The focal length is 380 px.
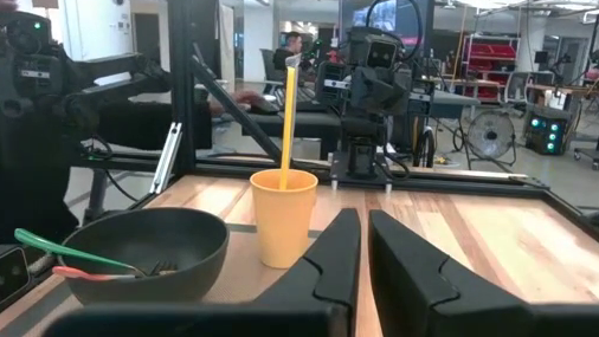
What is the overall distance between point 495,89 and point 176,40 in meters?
5.666

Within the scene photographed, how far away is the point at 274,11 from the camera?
205.26 inches

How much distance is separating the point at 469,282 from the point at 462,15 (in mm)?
6019

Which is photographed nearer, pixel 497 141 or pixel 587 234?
pixel 587 234

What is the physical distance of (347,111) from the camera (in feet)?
2.385

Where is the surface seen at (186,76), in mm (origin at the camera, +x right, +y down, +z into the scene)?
(-219, -180, 759)

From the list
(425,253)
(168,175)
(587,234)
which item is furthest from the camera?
(168,175)

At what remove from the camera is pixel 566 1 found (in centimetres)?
497.4

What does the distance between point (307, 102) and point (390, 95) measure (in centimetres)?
76.2

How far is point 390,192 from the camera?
0.759 m

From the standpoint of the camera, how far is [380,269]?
3.42 inches

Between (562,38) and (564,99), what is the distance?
954 millimetres

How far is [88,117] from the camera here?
810mm

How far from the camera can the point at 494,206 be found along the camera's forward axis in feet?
2.318

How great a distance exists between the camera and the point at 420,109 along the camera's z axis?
599mm

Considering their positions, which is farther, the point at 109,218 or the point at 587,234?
the point at 587,234

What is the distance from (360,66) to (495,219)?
357 mm

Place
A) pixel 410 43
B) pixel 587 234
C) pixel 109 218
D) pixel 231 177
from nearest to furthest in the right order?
pixel 109 218
pixel 587 234
pixel 231 177
pixel 410 43

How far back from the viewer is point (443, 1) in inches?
201.58

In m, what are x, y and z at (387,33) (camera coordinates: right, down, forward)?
(0.149, -0.228, 0.631)

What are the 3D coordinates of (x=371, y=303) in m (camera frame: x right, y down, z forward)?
(0.078, 0.146, 0.411)

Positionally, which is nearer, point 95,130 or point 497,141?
point 95,130

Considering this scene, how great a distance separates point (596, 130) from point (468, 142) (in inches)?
87.18
